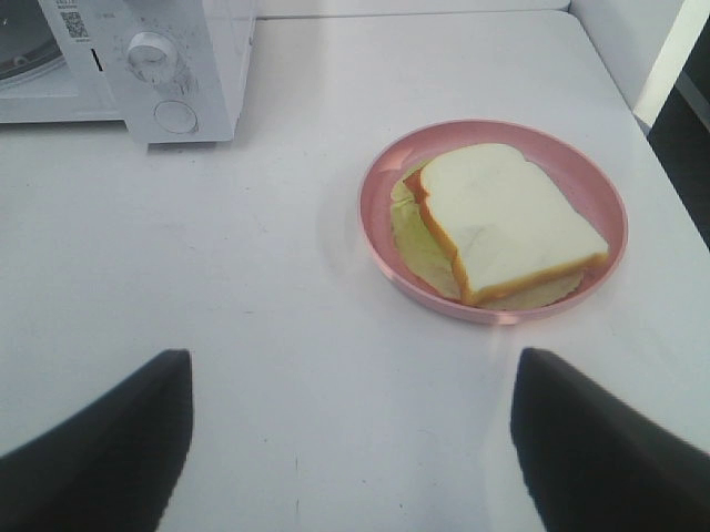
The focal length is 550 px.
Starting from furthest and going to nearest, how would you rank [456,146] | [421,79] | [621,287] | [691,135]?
[691,135] → [421,79] → [456,146] → [621,287]

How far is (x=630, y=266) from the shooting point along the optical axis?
439 millimetres

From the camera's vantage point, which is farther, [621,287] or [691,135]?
[691,135]

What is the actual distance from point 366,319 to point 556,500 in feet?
1.02

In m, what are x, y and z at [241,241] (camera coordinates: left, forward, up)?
(0.094, 0.461, 0.003)

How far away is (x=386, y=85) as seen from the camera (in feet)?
1.95

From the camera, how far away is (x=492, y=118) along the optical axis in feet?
1.83

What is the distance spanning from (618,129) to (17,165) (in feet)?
1.89

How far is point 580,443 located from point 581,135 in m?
0.50

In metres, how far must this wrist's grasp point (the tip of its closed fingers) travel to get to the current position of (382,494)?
0.24

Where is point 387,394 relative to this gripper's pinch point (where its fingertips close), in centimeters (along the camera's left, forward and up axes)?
(-2.2, 25.3, -6.9)

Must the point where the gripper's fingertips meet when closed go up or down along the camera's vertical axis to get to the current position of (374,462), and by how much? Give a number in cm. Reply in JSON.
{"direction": "down", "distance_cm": 10.4}

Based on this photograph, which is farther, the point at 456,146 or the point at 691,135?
the point at 691,135

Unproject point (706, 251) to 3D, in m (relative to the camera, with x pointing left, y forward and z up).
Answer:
(-0.282, 0.449, -0.005)

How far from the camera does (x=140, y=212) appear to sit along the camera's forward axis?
0.48 m

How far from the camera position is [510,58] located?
2.054 ft

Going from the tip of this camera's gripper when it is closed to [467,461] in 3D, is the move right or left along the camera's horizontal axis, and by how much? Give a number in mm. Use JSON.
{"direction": "right", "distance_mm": 70}

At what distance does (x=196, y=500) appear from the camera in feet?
1.09

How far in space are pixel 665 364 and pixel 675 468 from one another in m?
0.36

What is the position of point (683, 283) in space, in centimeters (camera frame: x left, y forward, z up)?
(-25.2, 42.9, -3.0)

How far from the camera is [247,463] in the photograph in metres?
0.35

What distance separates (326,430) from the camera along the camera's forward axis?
14.10 inches

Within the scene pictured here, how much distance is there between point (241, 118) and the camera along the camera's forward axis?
56.4cm

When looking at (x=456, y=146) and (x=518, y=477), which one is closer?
(x=518, y=477)

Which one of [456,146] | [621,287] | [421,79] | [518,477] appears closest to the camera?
[518,477]

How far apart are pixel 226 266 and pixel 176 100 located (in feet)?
0.50

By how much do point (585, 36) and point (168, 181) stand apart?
0.50m
